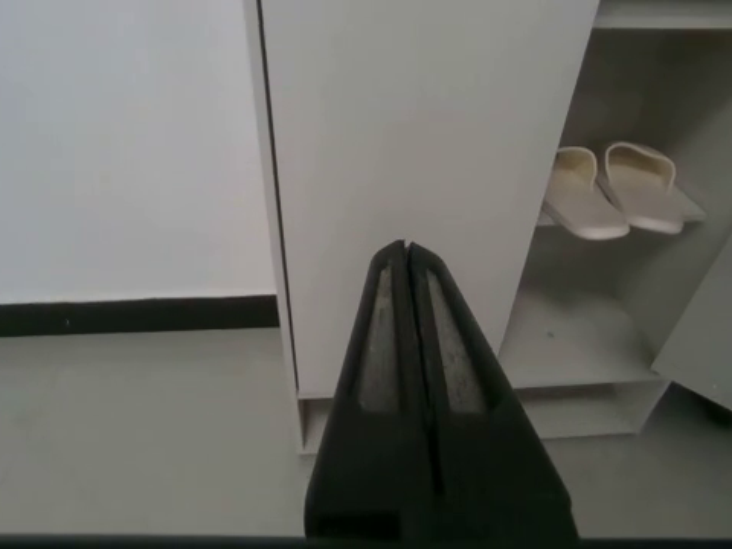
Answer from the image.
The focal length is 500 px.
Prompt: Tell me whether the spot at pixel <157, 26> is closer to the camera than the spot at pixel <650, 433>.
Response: Yes

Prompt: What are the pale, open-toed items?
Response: A pair of slippers

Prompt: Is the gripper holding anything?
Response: No, the gripper's jaws are empty.

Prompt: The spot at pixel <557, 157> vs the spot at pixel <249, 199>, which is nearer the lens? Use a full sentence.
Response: From the camera's viewpoint, the closer of the spot at pixel <557, 157> and the spot at pixel <249, 199> is the spot at pixel <557, 157>.

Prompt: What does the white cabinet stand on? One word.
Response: Floor

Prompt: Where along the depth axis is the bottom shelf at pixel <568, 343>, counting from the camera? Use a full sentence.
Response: The scene depth at the bottom shelf at pixel <568, 343> is 0.734 metres.

